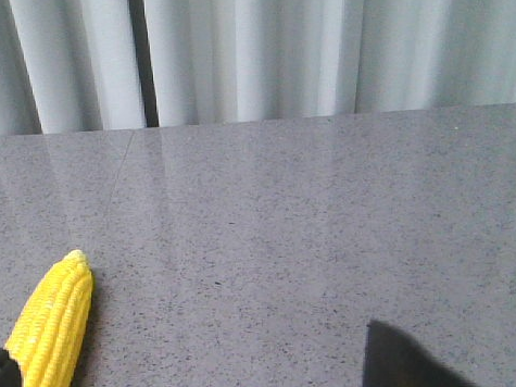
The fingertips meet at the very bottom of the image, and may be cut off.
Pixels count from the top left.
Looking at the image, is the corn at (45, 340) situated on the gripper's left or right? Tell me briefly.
Measured against the claw, the corn at (45, 340) lies left.
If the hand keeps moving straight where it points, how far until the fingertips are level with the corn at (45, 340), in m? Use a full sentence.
Looking down the gripper's axis, the fingertips are behind the corn at (45, 340) by 0.209 m.
